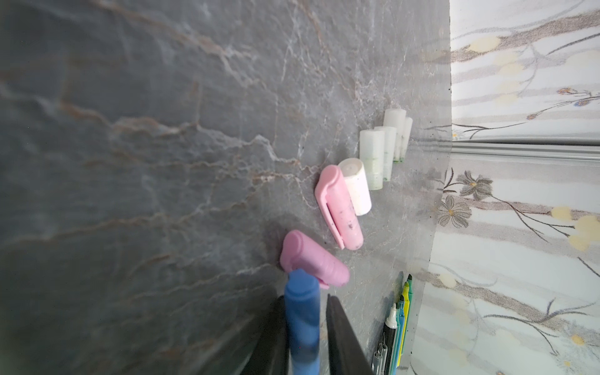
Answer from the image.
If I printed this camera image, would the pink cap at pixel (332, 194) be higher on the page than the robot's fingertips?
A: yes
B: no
A: yes
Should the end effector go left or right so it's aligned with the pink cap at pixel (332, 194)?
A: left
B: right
B: right
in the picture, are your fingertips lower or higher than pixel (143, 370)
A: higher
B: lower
A: higher
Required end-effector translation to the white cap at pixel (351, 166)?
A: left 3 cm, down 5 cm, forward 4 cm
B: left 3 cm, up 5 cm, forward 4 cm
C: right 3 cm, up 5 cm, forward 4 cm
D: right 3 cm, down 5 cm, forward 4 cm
C: right 3 cm, up 5 cm, forward 4 cm
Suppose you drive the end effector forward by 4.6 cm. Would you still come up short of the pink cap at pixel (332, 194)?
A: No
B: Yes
A: No
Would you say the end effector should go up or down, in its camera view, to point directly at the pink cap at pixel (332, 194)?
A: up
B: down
A: up
